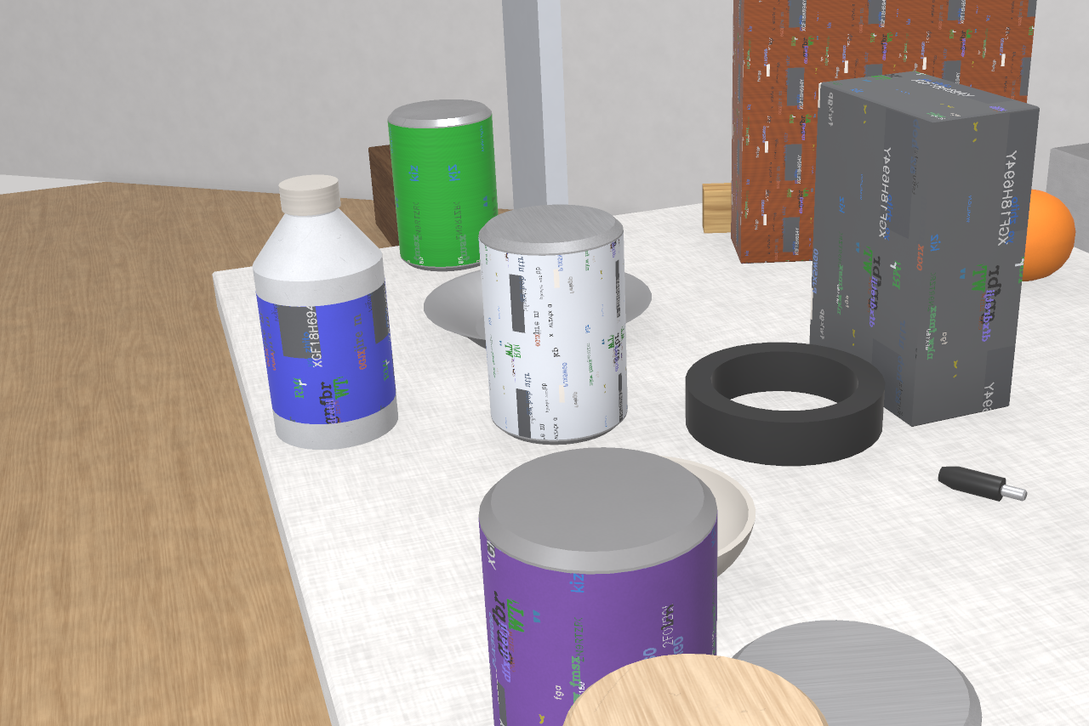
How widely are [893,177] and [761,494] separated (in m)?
0.175

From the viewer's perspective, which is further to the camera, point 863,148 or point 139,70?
point 139,70

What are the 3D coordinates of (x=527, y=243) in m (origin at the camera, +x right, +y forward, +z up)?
(-0.009, 0.644, 0.058)

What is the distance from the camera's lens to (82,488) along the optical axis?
8.744ft

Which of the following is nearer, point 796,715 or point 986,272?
point 796,715

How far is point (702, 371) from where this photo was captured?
70.5cm

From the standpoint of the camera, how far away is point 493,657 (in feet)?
1.367

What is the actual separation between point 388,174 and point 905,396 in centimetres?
331.1

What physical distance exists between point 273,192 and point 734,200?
12.763 feet

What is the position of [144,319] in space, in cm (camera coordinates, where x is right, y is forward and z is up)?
(-107.6, 354.7, 11.8)

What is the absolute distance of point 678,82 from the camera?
3964 millimetres

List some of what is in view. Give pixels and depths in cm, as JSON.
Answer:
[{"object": "box", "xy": [922, 237], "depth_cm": 64.6}]

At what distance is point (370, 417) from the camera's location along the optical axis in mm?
695

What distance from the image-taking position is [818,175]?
0.731m

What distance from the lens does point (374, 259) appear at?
677mm

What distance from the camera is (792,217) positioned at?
0.918m

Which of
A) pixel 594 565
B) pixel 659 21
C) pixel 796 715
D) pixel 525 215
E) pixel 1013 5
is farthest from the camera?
pixel 659 21

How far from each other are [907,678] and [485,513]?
0.154m
